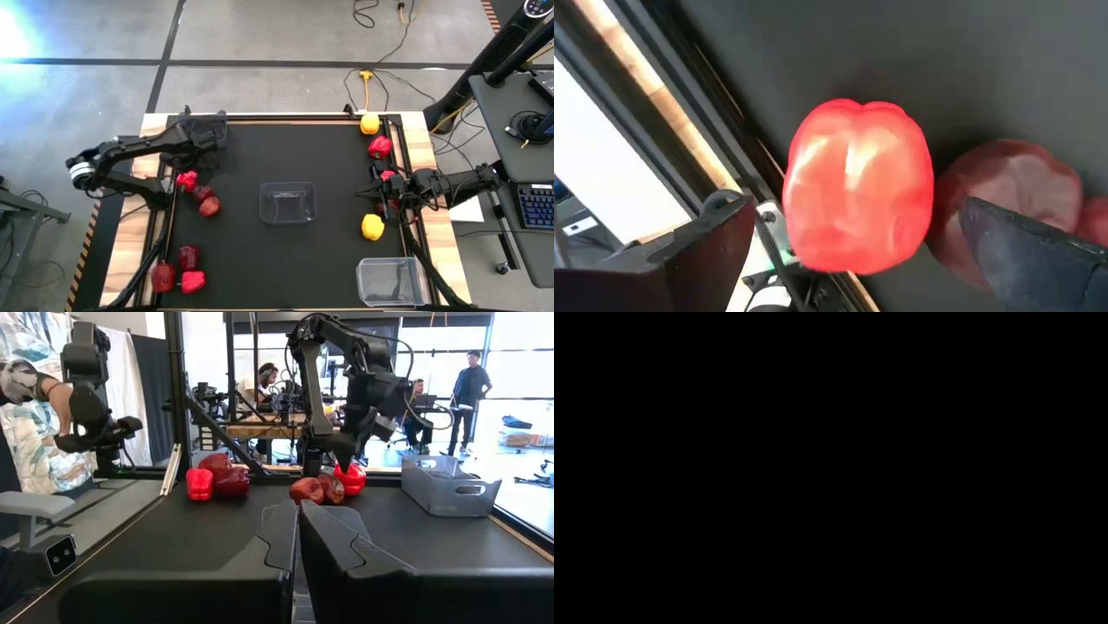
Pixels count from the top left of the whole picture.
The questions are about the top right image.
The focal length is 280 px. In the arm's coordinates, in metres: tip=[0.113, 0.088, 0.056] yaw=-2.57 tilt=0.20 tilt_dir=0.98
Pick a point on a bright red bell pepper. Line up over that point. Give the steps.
Bright red bell pepper: at (858, 198)
Spot straight below the gripper: (861, 196)
Error right in the image ≈ -0.001 m
Error up in the image ≈ -0.002 m
Image right, in the arm's axes = (cos(yaw), sin(yaw)) = (cos(-2.57), sin(-2.57)) = (-0.841, -0.541)
Image up, in the arm's axes = (-sin(yaw), cos(yaw)) = (0.541, -0.841)
Move = error right · image right + error up · image up = -0.001 · (-0.841, -0.541) + (-0.002) · (0.541, -0.841) = (0.000, 0.002) m
Goal = tip + move = (0.113, 0.088) + (0.000, 0.002) = (0.113, 0.090) m
Distance to move = √(0.000² + 0.002²) = 0.002 m
Lined up before the move (within 0.02 m)? 0.002 < 0.02, so yes
